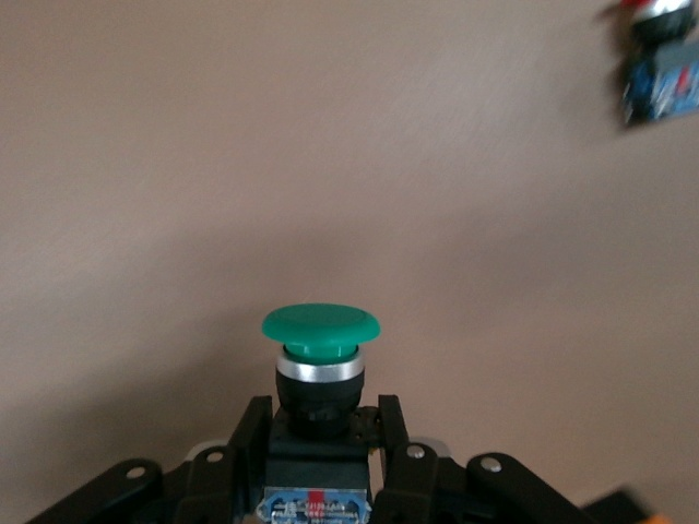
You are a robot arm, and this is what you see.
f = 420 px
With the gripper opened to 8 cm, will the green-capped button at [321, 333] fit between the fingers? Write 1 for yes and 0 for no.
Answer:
1
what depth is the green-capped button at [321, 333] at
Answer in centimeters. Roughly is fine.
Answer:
13 cm
